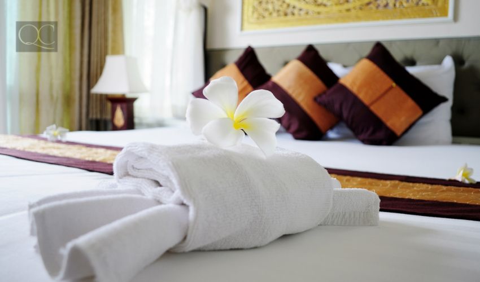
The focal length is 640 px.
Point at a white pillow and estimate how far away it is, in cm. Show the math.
Location: (430, 121)
Opposite edges: (327, 132), (452, 100)
Apparent size = √((452 − 327)² + (132 − 100)²) = 129 px
Physical size ≈ 54.3 cm
Distance = focal length × physical size ÷ apparent size = 640 × 54.3 ÷ 129 = 269.4 cm
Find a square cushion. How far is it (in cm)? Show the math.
Location: (379, 98)
Opposite edges: (316, 97), (446, 100)
Apparent size = √((446 − 316)² + (100 − 97)²) = 130 px
Physical size ≈ 53.5 cm
Distance = focal length × physical size ÷ apparent size = 640 × 53.5 ÷ 130 = 263.4 cm
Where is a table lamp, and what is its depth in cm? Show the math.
Location: (120, 84)
Opposite edges: (118, 54), (122, 130)
Apparent size = √((122 − 118)² + (130 − 54)²) = 76 px
Physical size ≈ 40.7 cm
Distance = focal length × physical size ÷ apparent size = 640 × 40.7 ÷ 76 = 342.7 cm
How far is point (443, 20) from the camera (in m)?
2.90
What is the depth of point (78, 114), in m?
3.61
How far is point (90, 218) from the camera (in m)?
1.17
